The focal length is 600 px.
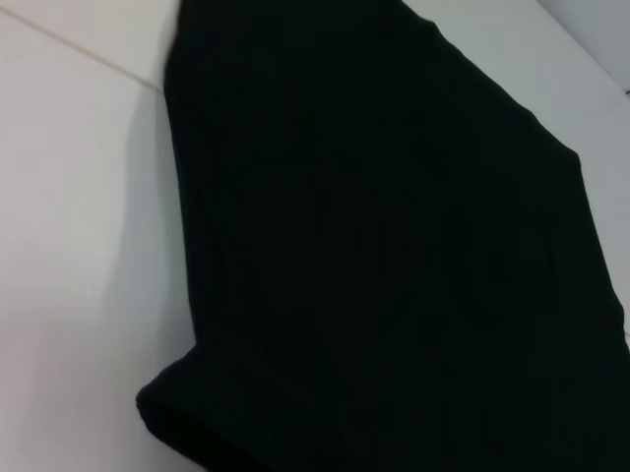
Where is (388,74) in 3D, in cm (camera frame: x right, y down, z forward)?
(6.3, -13.1, 47.5)

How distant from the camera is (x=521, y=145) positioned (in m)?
0.594

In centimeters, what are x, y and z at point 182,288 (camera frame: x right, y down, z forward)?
(-5.6, 2.2, 26.6)

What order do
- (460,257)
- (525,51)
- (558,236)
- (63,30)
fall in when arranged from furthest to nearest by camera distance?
(525,51) > (558,236) > (460,257) > (63,30)

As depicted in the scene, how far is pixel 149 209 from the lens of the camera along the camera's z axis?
0.273 m

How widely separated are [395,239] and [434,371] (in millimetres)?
85

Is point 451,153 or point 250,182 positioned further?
point 451,153

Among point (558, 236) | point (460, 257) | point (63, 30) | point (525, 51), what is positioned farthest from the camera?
point (525, 51)

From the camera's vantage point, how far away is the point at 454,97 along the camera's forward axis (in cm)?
54.0

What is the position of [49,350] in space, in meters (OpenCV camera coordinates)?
(-0.093, 0.040, 0.217)

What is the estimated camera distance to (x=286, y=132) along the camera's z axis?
354mm

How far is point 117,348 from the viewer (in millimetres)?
234

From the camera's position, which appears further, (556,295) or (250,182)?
(556,295)

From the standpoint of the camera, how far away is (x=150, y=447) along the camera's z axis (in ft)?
0.740

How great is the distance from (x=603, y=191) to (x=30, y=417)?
70.8 centimetres

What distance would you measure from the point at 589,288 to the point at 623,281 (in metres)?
0.121

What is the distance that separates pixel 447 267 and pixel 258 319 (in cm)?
17.6

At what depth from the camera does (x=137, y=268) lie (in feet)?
0.838

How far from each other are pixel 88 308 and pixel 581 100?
791 millimetres

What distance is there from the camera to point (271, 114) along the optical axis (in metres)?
0.352

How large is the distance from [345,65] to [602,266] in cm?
35.3

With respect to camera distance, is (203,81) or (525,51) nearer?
(203,81)

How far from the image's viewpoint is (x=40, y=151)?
249 mm
